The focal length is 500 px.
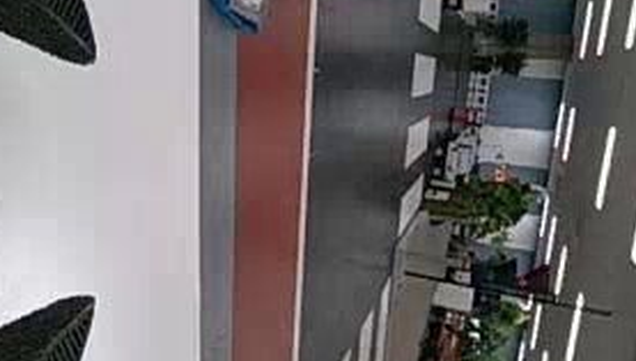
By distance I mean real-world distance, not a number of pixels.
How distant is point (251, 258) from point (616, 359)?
211.47 inches

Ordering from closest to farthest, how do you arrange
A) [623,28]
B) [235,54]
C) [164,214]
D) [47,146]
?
[47,146] < [164,214] < [235,54] < [623,28]

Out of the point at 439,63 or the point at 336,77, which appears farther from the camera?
the point at 439,63

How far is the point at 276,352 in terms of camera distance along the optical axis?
306.5 centimetres

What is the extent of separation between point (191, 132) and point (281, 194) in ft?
7.836

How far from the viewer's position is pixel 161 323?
0.438 metres

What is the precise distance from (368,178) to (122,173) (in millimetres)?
4593

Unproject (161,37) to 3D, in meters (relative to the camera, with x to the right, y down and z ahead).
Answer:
(-0.123, -0.112, 0.384)

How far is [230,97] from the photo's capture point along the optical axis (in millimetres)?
2131

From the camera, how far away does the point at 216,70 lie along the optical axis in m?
1.993

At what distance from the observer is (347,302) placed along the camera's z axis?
472.6cm

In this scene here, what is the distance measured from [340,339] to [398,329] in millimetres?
3356

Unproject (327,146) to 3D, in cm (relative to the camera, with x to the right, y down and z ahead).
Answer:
(5.7, -24.3, 352.0)

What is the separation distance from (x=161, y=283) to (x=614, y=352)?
22.868 ft

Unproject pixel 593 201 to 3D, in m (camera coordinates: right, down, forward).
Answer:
(4.457, 0.335, 8.327)

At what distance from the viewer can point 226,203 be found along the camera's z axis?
2219 millimetres

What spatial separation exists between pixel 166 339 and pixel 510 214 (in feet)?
30.087

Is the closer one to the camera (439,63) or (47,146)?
(47,146)

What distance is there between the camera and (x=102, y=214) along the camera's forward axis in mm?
352

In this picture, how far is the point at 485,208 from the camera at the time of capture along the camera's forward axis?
8.787 m

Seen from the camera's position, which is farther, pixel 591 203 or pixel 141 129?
pixel 591 203

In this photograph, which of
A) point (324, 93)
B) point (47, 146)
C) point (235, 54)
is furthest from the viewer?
point (324, 93)

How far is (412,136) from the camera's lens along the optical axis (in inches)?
279.93
